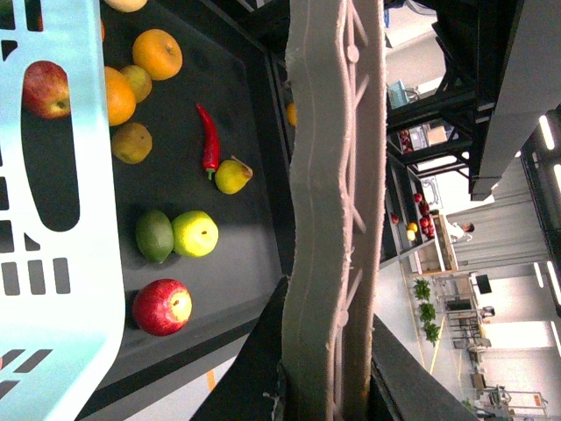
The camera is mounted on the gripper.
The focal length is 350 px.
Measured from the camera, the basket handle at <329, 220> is 6.3 cm away.
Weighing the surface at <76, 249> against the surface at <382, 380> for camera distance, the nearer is the surface at <382, 380>.
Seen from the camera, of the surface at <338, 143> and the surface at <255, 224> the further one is the surface at <255, 224>.
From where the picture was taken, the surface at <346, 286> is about 6.4 cm away.
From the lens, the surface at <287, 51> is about 7.0 cm away.
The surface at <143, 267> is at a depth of 52.5 cm.
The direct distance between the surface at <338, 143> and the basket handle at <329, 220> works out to 1.4 cm.
